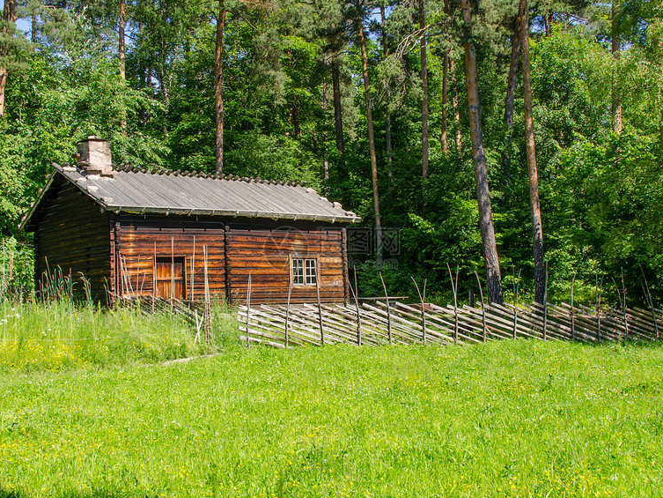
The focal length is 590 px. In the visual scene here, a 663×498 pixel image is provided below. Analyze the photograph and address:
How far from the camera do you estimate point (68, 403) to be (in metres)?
7.45

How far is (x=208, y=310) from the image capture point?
13048 millimetres

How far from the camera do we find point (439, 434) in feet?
19.9

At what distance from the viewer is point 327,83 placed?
3891 centimetres

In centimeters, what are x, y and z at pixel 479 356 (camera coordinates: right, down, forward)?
(300, 218, 1196)

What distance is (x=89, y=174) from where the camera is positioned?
18273 mm

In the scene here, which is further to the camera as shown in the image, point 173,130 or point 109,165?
point 173,130

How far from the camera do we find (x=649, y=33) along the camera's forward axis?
1587cm

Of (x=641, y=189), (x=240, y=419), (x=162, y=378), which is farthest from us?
(x=641, y=189)

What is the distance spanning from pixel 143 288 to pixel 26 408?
33.1 ft

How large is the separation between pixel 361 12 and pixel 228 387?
23.1 metres

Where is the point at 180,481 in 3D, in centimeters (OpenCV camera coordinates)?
(-120, 186, 471)

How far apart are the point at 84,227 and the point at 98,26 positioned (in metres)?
21.7

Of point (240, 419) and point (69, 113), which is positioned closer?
point (240, 419)

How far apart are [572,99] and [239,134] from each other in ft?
58.7

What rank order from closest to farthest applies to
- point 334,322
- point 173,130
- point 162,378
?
point 162,378 < point 334,322 < point 173,130

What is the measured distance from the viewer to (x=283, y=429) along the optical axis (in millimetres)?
6253

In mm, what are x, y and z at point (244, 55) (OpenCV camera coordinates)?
(-5311, -11800, 35919)

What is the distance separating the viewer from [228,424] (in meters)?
6.49

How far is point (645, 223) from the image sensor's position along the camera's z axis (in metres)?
16.2

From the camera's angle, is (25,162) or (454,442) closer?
(454,442)

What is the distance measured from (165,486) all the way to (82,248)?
1490 cm

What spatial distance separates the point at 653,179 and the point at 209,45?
27721mm
